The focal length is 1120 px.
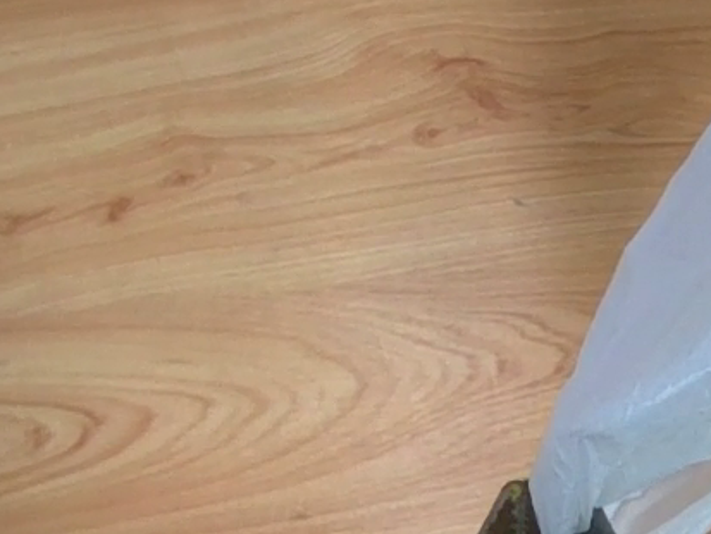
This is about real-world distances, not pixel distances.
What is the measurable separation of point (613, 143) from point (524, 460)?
103 millimetres

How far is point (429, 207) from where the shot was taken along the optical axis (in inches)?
13.59

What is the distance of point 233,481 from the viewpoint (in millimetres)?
366

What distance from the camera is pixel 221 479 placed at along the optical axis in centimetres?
36.7

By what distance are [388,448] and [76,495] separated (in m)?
0.102

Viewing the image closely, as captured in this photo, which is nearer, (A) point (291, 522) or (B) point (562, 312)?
(B) point (562, 312)

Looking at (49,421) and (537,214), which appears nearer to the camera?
(537,214)

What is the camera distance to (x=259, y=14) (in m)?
0.346

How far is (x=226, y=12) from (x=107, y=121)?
4.9 centimetres

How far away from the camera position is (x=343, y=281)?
1.156ft

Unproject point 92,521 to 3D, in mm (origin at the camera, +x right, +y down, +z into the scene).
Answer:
(-84, 83, 376)

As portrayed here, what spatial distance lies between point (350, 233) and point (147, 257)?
63 millimetres

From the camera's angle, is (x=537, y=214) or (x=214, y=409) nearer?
(x=537, y=214)

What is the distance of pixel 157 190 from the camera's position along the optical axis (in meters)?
0.358

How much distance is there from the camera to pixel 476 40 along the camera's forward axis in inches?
13.25

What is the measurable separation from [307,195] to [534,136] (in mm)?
71

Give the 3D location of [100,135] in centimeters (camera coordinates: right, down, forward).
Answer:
(-7.4, -3.8, 35.9)

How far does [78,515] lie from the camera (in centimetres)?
37.6

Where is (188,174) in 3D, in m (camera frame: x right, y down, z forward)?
(-0.048, -0.027, 0.356)

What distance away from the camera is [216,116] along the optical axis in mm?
352

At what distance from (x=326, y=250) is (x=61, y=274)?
0.271 ft
